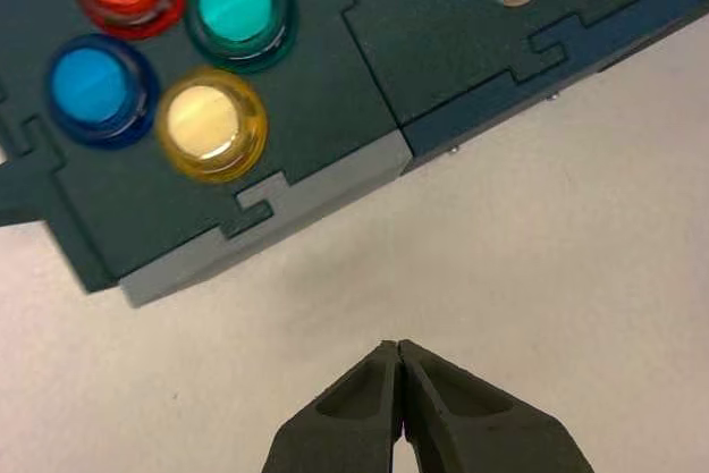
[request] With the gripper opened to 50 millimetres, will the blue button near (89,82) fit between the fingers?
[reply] Yes.
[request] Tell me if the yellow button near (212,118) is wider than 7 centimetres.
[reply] No.
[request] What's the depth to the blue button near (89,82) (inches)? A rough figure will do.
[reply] About 6 inches.
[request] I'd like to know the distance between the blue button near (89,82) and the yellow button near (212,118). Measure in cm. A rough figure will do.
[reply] About 4 centimetres.
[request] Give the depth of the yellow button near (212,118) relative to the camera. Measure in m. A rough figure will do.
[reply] About 0.14 metres.
